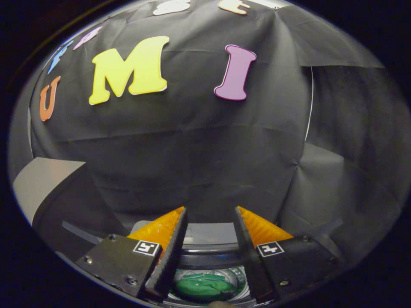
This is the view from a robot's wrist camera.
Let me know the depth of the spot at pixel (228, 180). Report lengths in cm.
Close to 57.5 cm.
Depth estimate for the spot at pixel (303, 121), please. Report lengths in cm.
It's about 44.3 cm away.
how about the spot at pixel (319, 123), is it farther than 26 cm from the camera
Yes
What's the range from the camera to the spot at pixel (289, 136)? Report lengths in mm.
Depth: 481 mm.
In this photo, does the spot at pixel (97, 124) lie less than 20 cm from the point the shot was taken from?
No
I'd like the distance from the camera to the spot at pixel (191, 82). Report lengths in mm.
386 mm or so.
